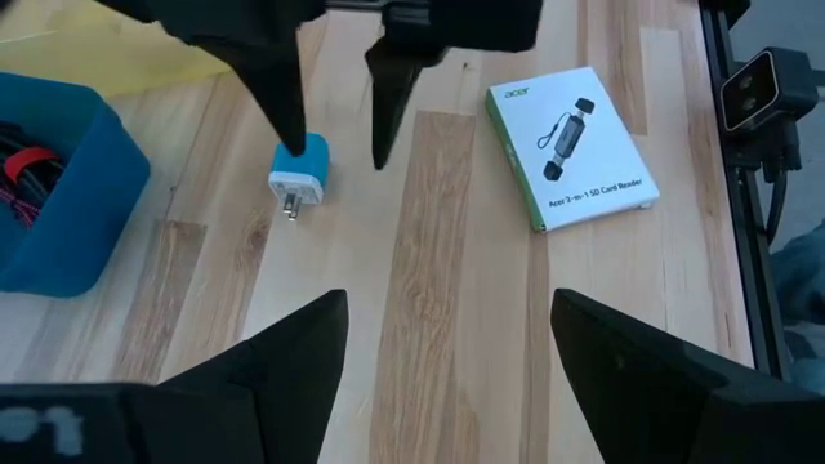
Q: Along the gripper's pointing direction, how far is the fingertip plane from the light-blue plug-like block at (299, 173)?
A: 17.2 cm or so.
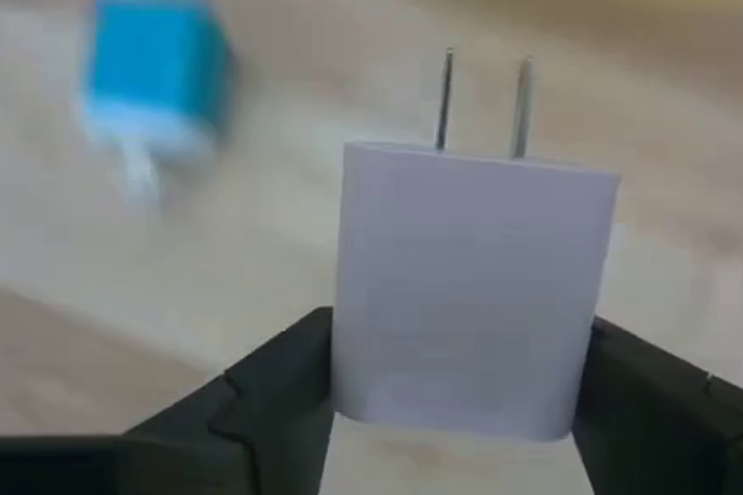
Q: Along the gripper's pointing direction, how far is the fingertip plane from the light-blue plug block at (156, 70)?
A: 5.7 cm or so.
